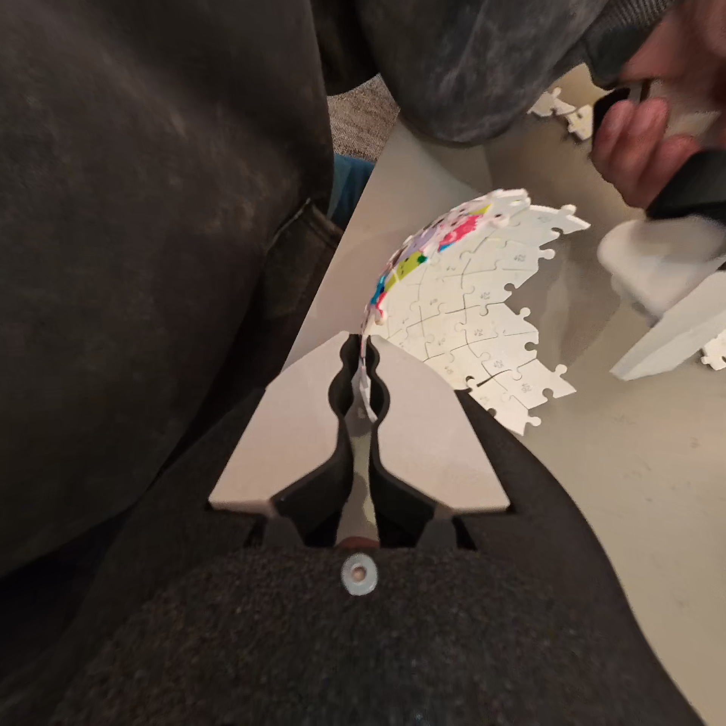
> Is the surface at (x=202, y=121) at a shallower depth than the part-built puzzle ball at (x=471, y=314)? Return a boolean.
True
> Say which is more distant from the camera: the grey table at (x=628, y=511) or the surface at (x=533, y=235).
The grey table at (x=628, y=511) is further.
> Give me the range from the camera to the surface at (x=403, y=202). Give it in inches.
Its depth is about 8.5 inches.
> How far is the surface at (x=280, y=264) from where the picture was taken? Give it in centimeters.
Its depth is about 20.7 centimeters.
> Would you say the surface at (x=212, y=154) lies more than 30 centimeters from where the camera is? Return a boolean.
False
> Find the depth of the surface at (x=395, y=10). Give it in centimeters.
Approximately 17.2 centimeters.
